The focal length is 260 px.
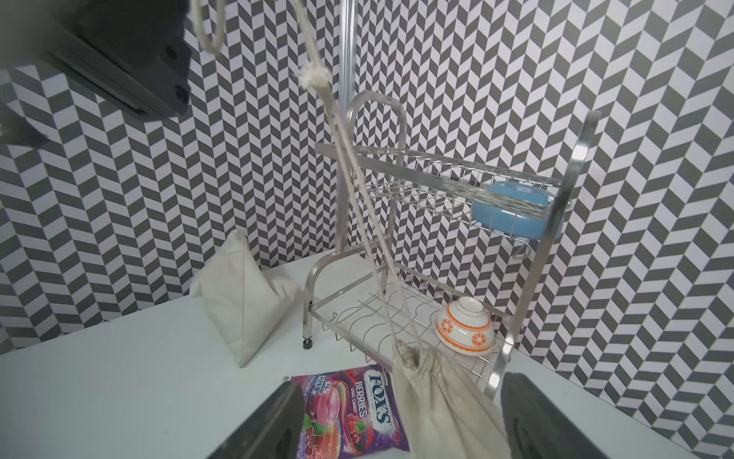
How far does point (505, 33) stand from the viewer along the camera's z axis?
0.448 m

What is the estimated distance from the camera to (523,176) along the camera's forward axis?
0.441 metres

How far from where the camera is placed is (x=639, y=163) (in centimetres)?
38.1

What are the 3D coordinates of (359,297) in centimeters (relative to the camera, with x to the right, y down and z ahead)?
(-5.2, 14.3, 65.1)

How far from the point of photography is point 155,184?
49.5cm

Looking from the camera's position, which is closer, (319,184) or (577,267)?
(577,267)

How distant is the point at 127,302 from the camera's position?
20.33 inches

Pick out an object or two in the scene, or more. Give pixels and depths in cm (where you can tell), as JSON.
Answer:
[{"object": "candy packet", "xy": [357, 409], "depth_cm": 36.9}, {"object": "drawstring", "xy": [362, 181]}, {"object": "dish rack", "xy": [578, 158], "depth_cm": 24.9}, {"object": "soil bag", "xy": [437, 405]}, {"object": "glazed orange-patterned bowl", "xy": [465, 329], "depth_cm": 45.1}, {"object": "glossy blue bowl", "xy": [512, 218]}]

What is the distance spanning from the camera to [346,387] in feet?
1.302

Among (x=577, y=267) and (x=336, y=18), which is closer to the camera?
(x=577, y=267)

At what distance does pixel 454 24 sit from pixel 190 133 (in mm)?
555

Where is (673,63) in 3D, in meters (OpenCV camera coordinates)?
(0.384, -0.215, 0.336)

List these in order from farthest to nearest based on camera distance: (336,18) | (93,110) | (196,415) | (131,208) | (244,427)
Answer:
(336,18)
(131,208)
(93,110)
(196,415)
(244,427)

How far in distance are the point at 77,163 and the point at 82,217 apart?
8.4 cm

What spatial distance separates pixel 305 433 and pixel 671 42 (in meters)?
0.675

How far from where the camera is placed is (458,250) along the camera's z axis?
59.7cm

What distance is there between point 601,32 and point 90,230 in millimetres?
879

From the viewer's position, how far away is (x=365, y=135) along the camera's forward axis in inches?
27.85
